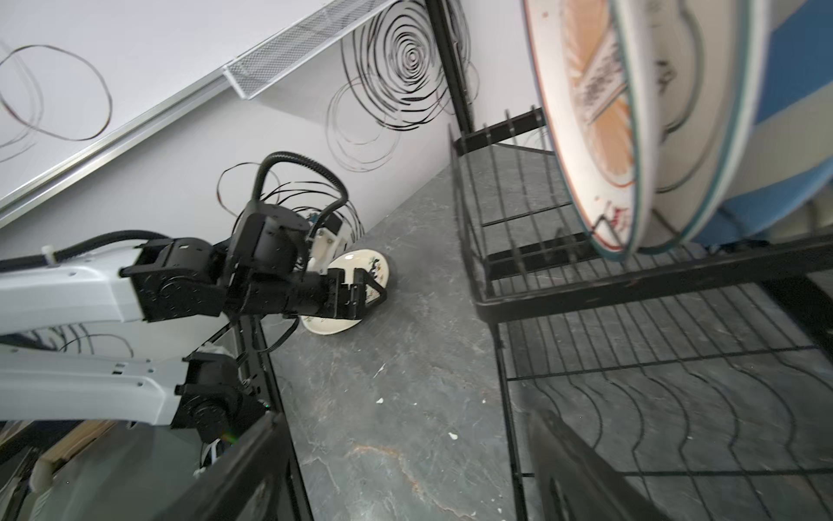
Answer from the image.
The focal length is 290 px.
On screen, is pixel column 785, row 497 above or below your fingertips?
below
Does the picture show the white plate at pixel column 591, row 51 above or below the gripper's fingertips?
above
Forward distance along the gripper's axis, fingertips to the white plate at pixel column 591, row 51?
about 143 millimeters
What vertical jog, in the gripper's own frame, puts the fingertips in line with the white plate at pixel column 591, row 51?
114 millimeters up
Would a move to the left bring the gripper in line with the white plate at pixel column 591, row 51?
no
